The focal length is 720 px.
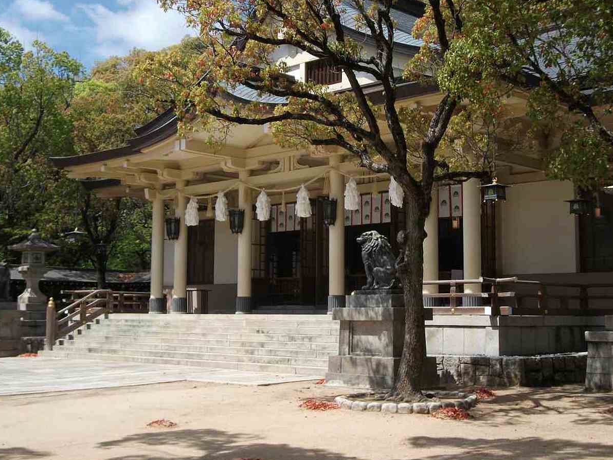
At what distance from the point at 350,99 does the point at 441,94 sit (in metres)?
2.98

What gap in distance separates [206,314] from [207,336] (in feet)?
9.18

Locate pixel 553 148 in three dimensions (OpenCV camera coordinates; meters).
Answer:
(5.73, -1.88, 16.83)

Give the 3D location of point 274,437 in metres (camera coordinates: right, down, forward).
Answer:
(-0.34, 2.22, 7.77)

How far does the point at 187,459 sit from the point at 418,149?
8082 millimetres

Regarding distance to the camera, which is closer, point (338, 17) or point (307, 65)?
point (338, 17)

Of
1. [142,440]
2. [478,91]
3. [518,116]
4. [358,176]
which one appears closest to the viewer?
[142,440]

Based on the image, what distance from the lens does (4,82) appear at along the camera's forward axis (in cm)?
3014

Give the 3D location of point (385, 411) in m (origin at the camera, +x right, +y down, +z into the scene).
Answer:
(1.02, 2.34, 9.34)

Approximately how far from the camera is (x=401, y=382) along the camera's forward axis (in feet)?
32.7

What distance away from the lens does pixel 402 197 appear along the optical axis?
56.6 ft

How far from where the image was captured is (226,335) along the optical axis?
1723 centimetres

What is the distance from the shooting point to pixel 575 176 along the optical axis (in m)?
9.93

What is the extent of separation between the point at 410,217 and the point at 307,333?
639 cm

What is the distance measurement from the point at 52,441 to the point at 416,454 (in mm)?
3700

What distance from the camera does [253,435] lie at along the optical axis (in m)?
7.89

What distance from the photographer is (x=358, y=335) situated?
1173 centimetres

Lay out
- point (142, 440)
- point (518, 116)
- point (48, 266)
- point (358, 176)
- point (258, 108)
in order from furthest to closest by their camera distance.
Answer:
point (48, 266) > point (358, 176) > point (518, 116) > point (258, 108) > point (142, 440)

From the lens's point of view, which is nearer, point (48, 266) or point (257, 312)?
point (257, 312)

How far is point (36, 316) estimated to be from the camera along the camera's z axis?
69.7 ft

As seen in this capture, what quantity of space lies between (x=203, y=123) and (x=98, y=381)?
517cm

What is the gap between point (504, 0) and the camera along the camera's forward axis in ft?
29.9

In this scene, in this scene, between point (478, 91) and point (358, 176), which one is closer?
point (478, 91)
